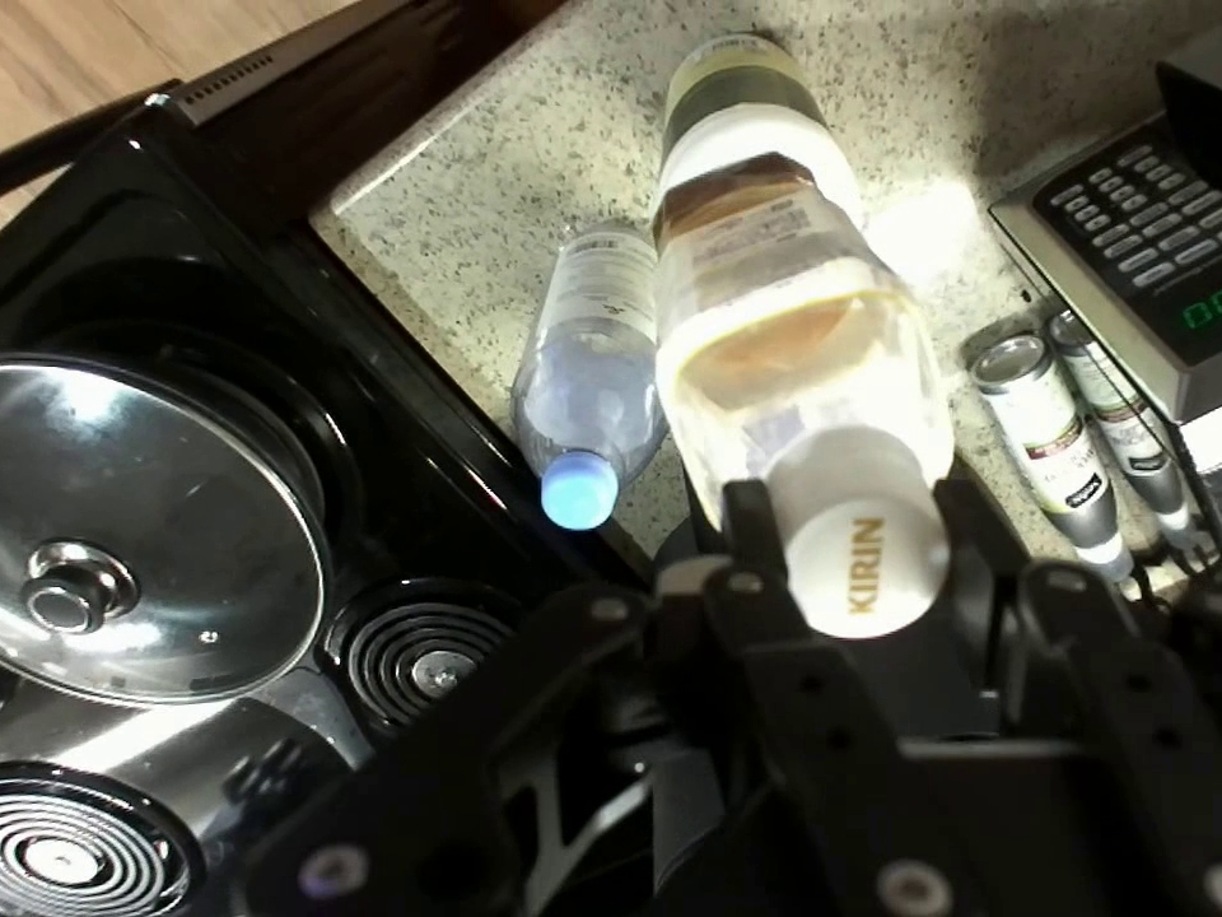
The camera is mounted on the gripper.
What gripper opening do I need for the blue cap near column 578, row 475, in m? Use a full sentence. Width-wise, the blue cap near column 578, row 475 comes in at 0.032 metres.
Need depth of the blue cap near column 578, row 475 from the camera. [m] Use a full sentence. In this image, the depth of the blue cap near column 578, row 475 is roughly 0.391 metres.
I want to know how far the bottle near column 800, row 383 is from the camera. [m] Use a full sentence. Measured from the camera, the bottle near column 800, row 383 is 0.185 metres away.
